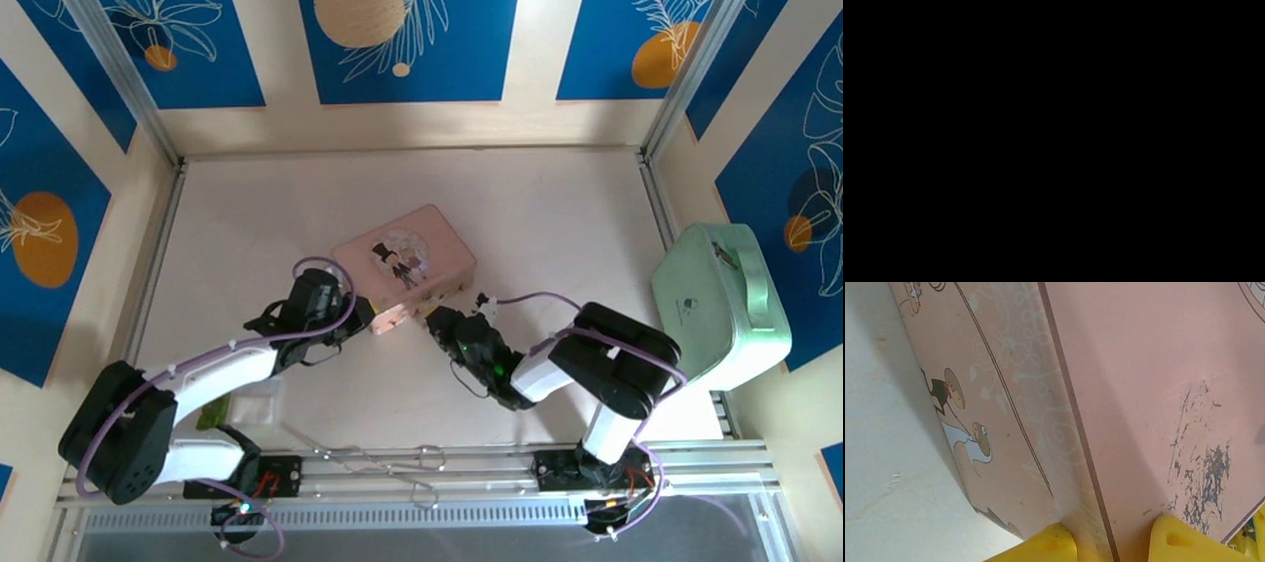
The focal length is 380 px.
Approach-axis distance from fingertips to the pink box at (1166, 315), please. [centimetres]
around 2.2 cm
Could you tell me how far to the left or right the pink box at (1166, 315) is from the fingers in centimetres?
right: 1.2 cm
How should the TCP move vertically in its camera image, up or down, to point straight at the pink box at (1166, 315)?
up
